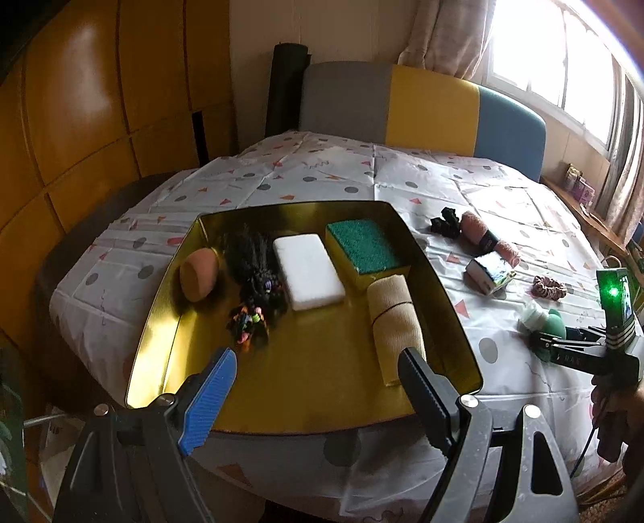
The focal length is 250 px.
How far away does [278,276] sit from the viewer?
26.6 centimetres

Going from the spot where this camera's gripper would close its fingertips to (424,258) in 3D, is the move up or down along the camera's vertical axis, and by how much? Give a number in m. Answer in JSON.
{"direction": "up", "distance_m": 0.059}

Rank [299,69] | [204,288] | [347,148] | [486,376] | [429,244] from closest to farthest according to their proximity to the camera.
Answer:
[486,376] < [204,288] < [429,244] < [347,148] < [299,69]

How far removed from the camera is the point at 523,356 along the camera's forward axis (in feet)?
0.690

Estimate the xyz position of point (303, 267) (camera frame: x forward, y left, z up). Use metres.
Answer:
(0.267, 0.014, 0.015)

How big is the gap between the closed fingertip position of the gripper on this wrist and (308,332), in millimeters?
115

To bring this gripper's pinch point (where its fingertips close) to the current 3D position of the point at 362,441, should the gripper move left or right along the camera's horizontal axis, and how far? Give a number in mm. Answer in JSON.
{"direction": "right", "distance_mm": 37}

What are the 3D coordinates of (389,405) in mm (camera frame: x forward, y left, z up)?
(188, -62, -107)

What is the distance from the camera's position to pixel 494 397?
0.590ft

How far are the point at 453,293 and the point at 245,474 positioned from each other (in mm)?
300

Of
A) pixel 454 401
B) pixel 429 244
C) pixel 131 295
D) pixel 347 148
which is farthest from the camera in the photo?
pixel 347 148

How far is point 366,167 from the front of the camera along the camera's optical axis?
561 mm

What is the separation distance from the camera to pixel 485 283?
0.907ft

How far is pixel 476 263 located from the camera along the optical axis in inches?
11.26

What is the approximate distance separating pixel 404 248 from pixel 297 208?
0.501 ft

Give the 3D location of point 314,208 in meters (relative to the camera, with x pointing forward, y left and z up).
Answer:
(0.332, 0.003, 0.100)

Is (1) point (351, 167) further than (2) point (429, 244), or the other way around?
(1) point (351, 167)

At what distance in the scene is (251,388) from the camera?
20.2 cm

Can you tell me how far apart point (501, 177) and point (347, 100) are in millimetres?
667

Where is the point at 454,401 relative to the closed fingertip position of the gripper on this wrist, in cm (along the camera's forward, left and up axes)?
(-6.1, -4.9, -0.7)

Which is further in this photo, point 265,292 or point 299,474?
point 265,292

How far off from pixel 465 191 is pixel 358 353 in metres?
0.562

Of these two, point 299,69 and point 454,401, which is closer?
point 454,401

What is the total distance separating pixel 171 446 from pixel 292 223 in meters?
0.321

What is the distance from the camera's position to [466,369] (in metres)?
0.163

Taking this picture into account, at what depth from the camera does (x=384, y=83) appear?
0.735 m

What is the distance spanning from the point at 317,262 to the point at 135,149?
917 mm
